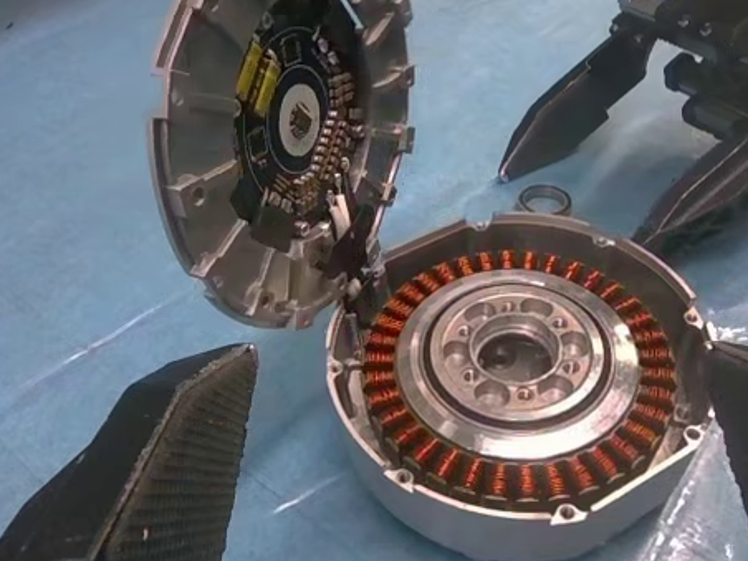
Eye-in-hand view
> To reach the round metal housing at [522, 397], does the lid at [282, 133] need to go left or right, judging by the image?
right
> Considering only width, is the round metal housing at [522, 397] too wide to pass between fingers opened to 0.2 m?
Nope.
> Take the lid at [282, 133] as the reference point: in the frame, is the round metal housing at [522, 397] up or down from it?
down
